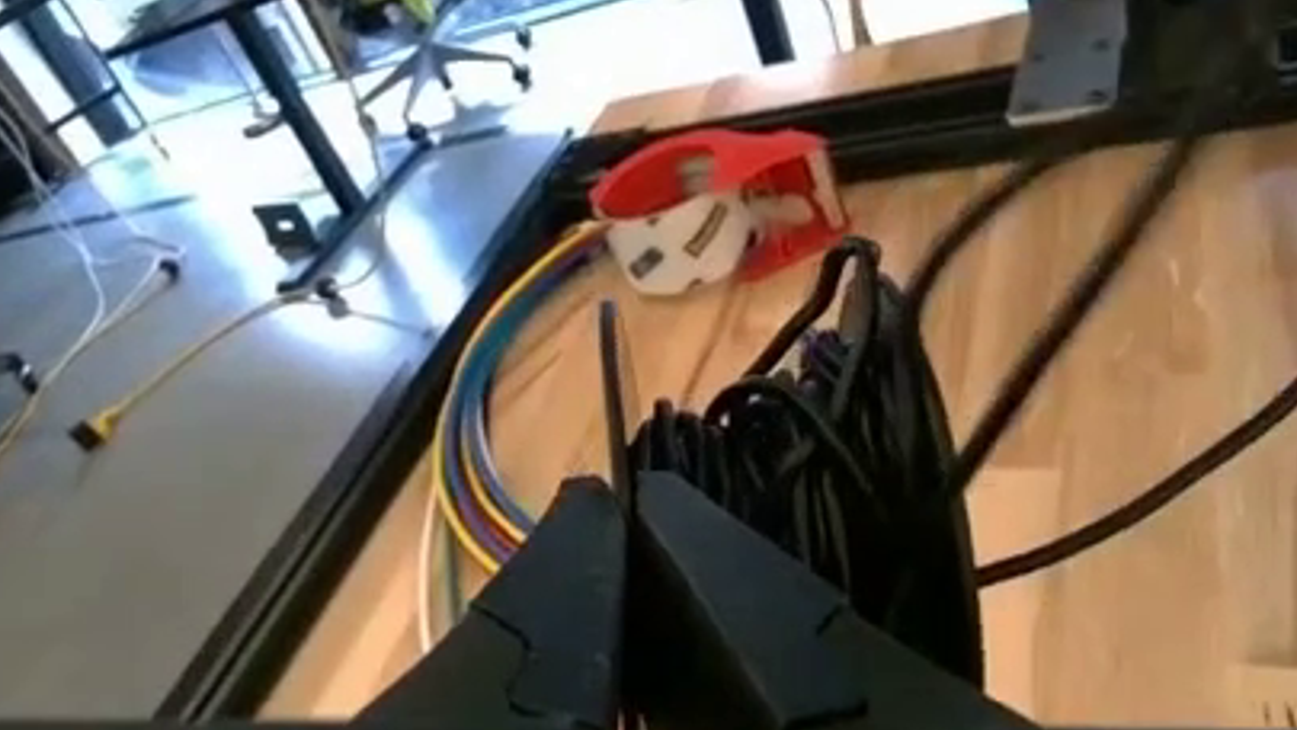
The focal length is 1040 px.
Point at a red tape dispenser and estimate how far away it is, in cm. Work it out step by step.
Position in the image: (718, 206)
Opposite edges: (610, 240), (831, 172)
Apparent size = √((831 - 610)² + (240 - 172)²) = 231 px
Real size ≈ 12.1 cm
Depth = focal length × real size / apparent size = 1040 × 12.1 / 231 = 54.5 cm
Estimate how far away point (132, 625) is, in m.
2.045
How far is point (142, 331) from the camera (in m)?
3.254
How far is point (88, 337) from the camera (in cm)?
335.9
